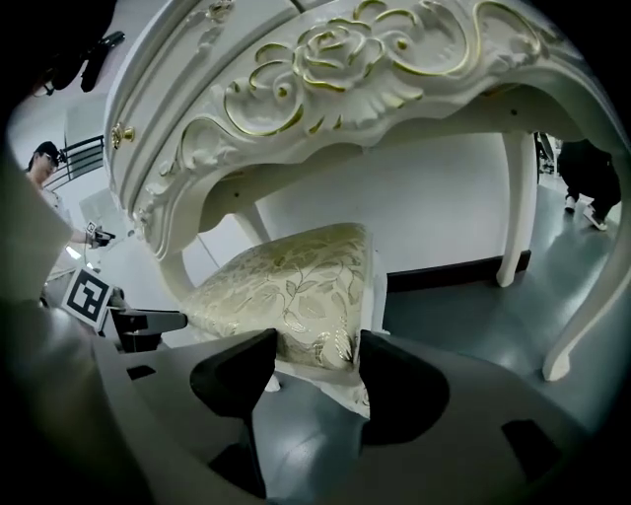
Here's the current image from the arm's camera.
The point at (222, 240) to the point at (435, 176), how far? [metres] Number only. 1.043
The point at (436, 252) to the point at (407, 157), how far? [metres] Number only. 0.337
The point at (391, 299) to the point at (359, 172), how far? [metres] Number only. 0.475
